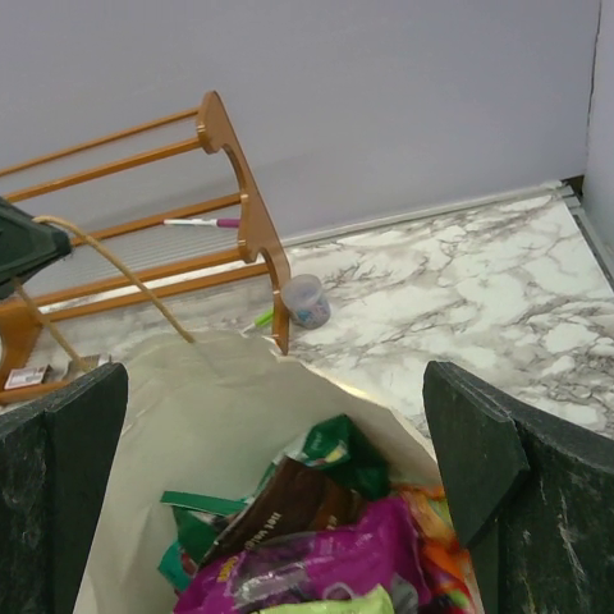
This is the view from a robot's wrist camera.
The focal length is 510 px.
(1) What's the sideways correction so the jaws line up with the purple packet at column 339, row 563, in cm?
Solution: 3.2 right
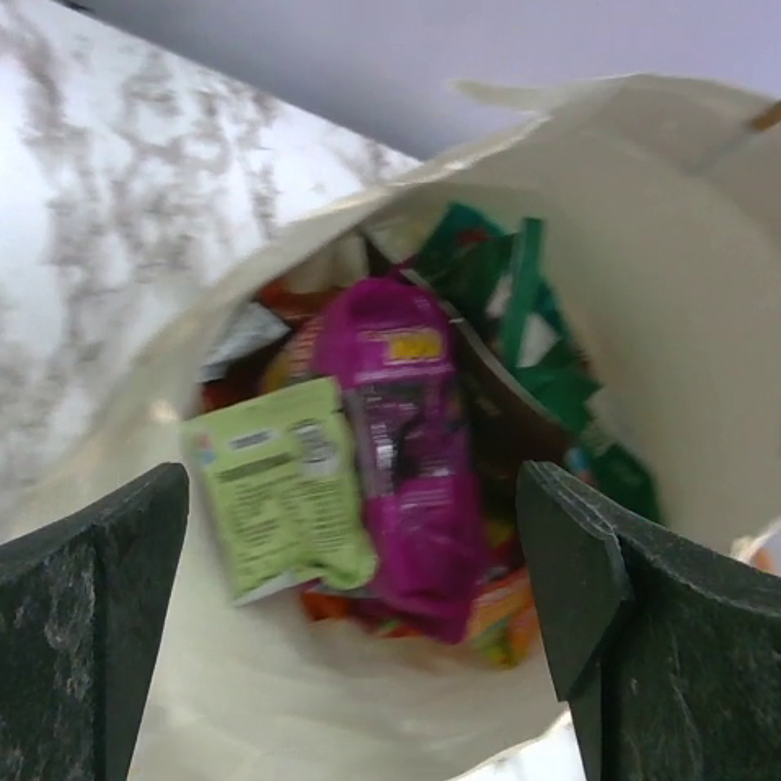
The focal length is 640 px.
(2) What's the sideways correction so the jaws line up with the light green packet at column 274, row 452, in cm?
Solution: 4.1 left
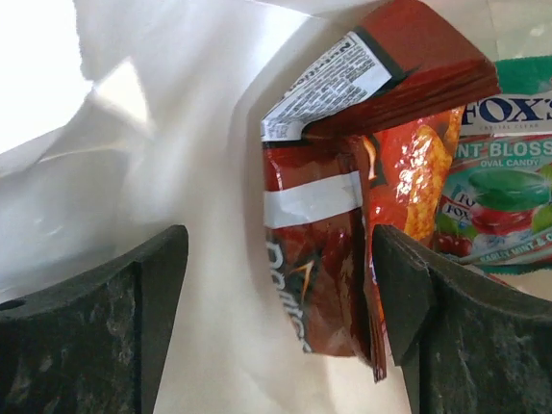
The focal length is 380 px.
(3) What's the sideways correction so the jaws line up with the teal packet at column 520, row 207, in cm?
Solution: 16.4 right
